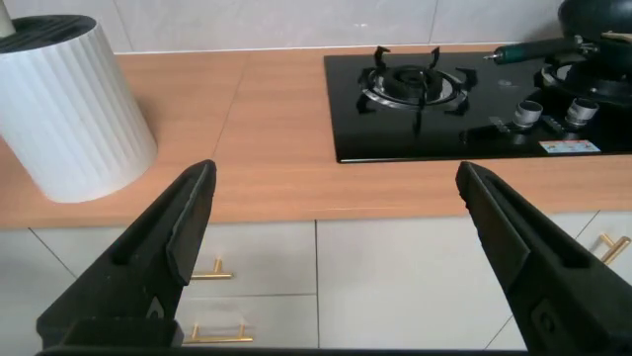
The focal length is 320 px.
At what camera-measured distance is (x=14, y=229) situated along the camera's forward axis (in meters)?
0.43

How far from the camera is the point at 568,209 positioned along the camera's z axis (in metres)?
0.41

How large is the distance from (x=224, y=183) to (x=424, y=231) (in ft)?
0.98

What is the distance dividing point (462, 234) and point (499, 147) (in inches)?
5.91

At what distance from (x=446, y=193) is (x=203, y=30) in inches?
28.66

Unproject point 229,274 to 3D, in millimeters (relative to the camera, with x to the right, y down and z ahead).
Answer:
(-132, 153, 505)

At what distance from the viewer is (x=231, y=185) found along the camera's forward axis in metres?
0.45

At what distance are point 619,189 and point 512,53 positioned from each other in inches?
11.48

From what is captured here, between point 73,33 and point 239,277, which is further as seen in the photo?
point 239,277

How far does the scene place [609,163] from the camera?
1.530 ft

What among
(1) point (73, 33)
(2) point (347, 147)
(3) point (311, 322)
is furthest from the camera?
(3) point (311, 322)

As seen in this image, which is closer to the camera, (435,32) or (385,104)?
(385,104)

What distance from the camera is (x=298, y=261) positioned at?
20.98 inches

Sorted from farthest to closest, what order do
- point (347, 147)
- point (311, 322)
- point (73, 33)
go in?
point (311, 322), point (347, 147), point (73, 33)

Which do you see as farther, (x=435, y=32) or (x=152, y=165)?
(x=435, y=32)

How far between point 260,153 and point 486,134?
0.37 m

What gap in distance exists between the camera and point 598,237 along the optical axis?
1.518 feet

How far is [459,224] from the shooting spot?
0.46 metres

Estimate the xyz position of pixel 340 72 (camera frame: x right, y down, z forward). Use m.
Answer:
(0.059, -0.232, 0.708)

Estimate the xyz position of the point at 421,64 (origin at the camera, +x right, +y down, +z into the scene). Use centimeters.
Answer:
(24.4, -25.6, 72.1)

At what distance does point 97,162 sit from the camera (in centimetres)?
41.1

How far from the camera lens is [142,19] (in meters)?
0.81

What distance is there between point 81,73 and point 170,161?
169mm
